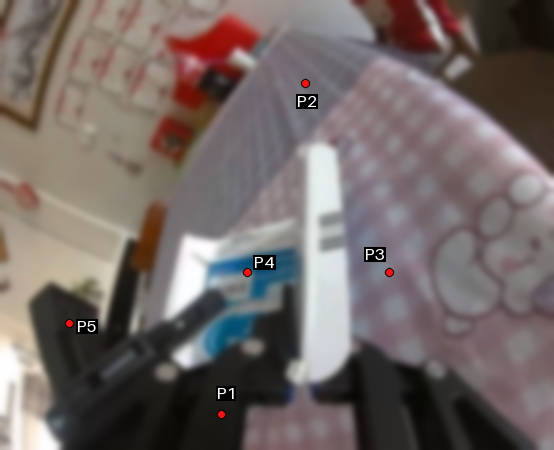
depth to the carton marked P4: 19.7 cm
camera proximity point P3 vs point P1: point P1
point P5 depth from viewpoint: 15.4 cm
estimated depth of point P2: 34.7 cm
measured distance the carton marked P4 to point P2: 28.1 cm
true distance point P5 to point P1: 17.9 cm
